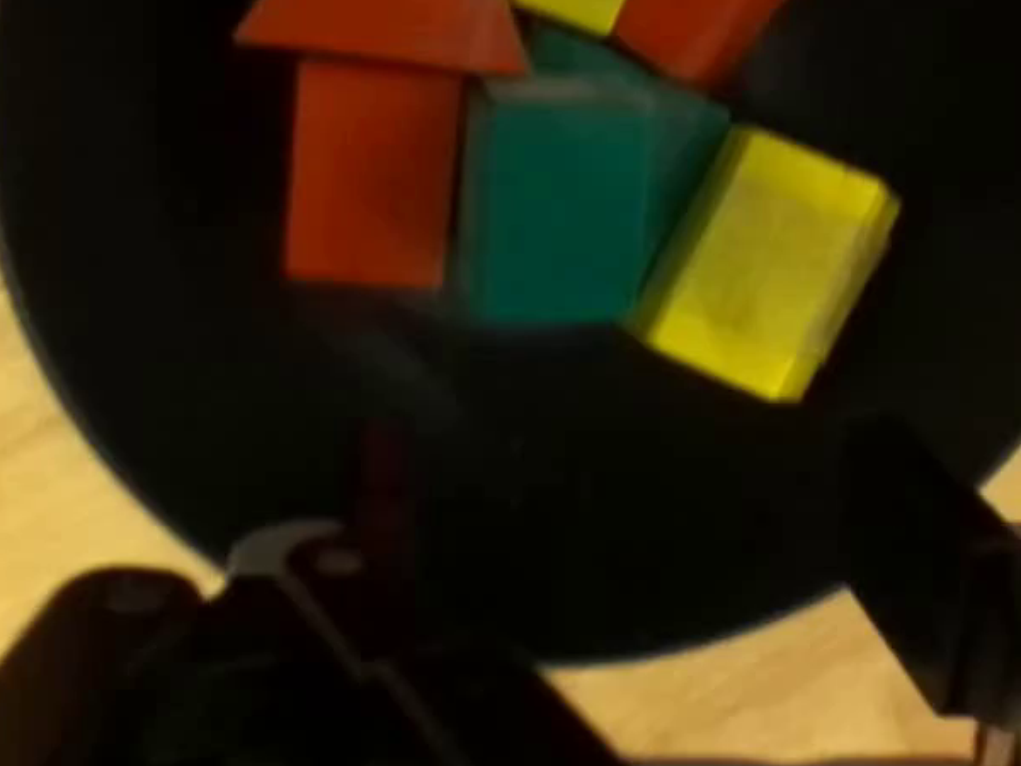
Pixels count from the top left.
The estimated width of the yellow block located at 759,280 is 32 mm.
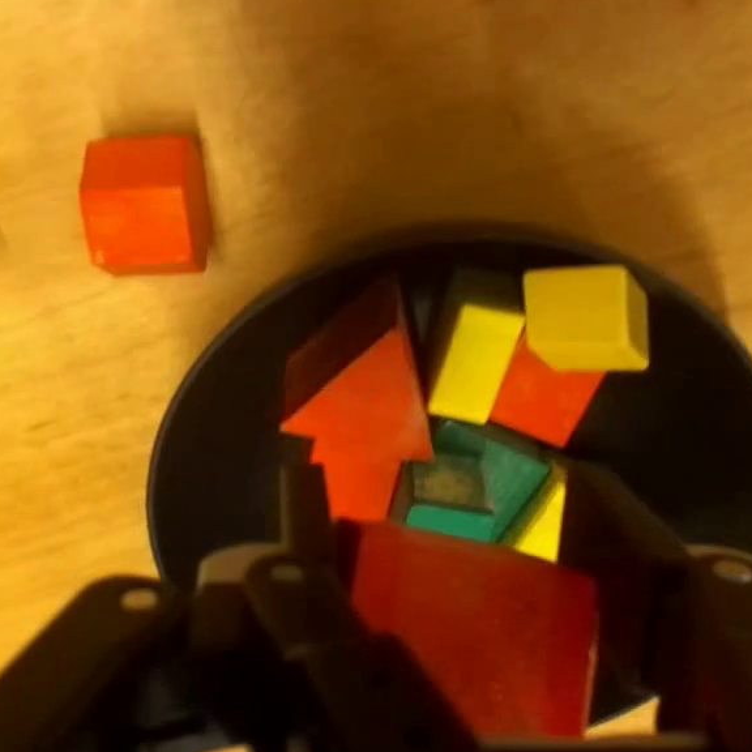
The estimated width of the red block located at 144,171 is 35 mm.
